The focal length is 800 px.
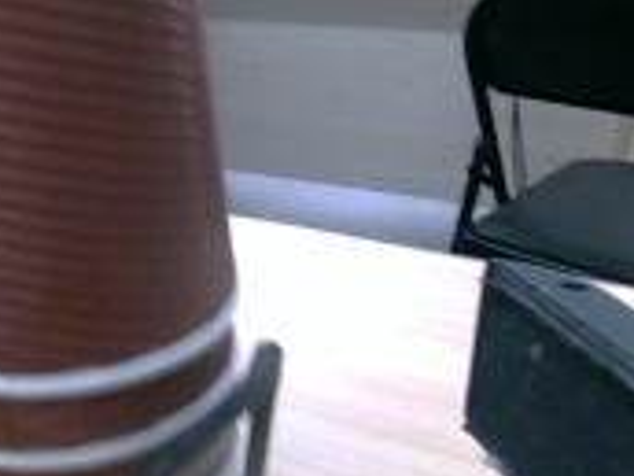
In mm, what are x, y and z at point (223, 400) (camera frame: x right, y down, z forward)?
(-21, 37, 181)

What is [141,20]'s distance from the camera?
0.144 metres

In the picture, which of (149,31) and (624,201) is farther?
(624,201)

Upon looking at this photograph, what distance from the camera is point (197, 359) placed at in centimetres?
17.2

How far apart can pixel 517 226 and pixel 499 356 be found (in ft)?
3.440

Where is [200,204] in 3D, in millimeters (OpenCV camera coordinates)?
(-24, -7, 166)

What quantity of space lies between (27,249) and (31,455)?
0.045 m

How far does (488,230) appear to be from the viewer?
1.126 m

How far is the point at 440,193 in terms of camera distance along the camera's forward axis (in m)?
1.660

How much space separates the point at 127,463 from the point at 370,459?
212mm

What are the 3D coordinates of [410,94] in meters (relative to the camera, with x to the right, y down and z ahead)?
(0.166, -0.271, 1.598)

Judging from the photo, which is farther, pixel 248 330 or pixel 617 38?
pixel 617 38

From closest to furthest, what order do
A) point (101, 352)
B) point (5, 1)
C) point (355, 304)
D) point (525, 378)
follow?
point (525, 378) < point (5, 1) < point (101, 352) < point (355, 304)

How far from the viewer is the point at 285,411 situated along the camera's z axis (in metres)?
0.389

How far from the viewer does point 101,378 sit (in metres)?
0.155

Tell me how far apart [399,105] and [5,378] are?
150.6 cm

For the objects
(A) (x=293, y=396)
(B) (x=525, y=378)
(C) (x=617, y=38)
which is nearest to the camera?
(B) (x=525, y=378)

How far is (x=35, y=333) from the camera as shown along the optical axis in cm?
14.8

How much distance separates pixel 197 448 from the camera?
0.171 meters

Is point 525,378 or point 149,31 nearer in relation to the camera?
point 525,378

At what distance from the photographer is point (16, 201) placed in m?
0.140

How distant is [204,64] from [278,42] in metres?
1.547

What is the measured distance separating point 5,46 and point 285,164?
1637mm
